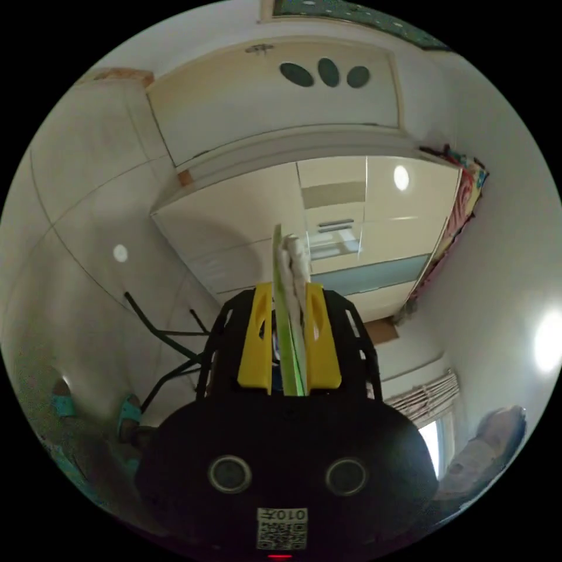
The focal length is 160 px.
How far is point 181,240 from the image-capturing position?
1.031 metres

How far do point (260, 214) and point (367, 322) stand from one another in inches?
104.43

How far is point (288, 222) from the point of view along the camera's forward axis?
1.040 m

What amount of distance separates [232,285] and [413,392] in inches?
116.85

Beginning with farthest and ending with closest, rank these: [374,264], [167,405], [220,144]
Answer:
[374,264] → [220,144] → [167,405]

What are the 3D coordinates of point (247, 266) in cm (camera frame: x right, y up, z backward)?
(-29.2, 16.8, -132.0)

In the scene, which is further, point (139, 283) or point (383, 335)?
point (383, 335)

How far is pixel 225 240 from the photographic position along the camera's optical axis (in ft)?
3.593

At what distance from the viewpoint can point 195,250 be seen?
3.681ft

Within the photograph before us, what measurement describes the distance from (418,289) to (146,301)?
3.192m

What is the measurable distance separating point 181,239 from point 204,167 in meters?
0.716

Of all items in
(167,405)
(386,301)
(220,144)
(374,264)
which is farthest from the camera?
(386,301)

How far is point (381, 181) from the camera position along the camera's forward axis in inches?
32.10

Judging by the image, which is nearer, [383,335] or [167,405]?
[167,405]

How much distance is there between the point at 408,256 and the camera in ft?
4.584

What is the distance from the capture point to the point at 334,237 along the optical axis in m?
1.176

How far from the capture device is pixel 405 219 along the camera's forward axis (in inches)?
41.34

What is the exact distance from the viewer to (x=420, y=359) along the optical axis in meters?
2.125

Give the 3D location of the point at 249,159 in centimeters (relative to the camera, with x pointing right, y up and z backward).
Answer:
(-28.6, 107.1, -112.6)

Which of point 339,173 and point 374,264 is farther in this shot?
point 374,264

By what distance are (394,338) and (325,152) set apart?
3.022 meters

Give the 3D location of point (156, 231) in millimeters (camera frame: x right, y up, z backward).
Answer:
(-898, 389, -918)

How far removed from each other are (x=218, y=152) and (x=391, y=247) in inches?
68.68
